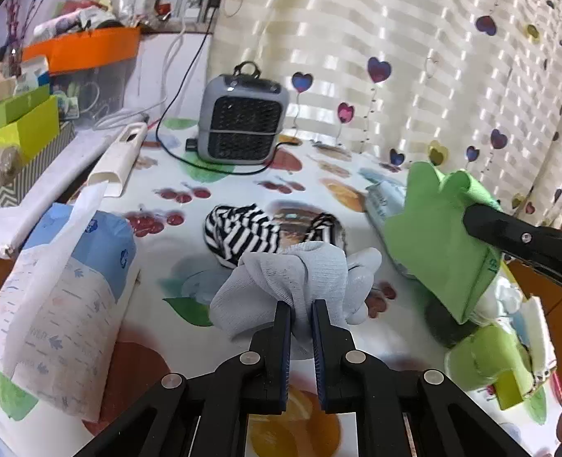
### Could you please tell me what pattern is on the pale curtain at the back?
The curtain has heart-shaped balloons on it.

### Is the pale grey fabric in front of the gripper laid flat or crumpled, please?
Crumpled

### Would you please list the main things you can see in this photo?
There is a grey heater-like appliance, a pale bunched cloth, a black-and-white striped item, a green cloth, some boxes, an orange-rimmed container and a patterned curtain on or around a table, with black gripper parts in front.

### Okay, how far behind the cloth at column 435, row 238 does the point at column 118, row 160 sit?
11.8 cm.

